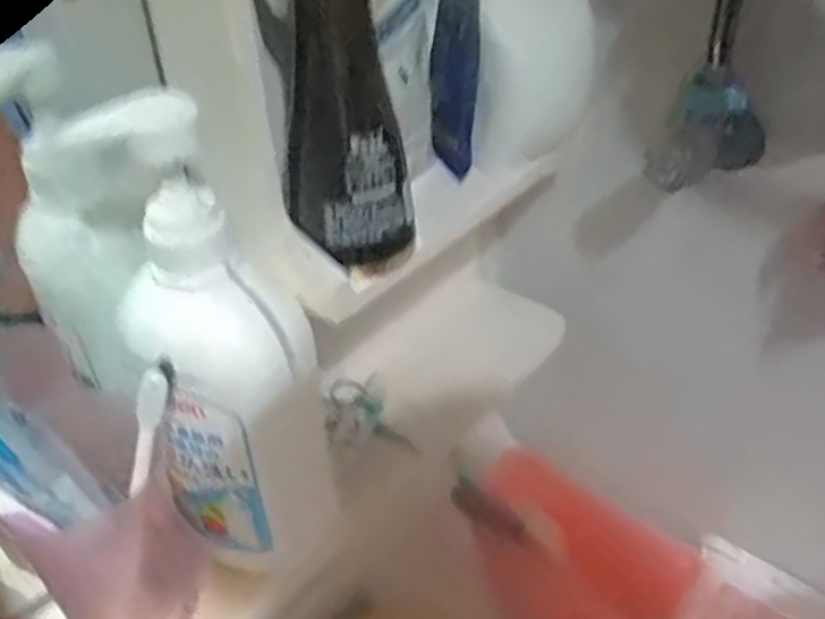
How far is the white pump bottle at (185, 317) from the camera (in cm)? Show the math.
Edges: (127, 95), (288, 554)
Actual span: about 22.4 cm
Apparent span = sqrt((288 - 127)^2 + (554 - 95)^2) = 486 px
Focal length: about 810 px
Depth = focal length * actual span / apparent span = 810 * 22.4 / 486 = 37.3 cm
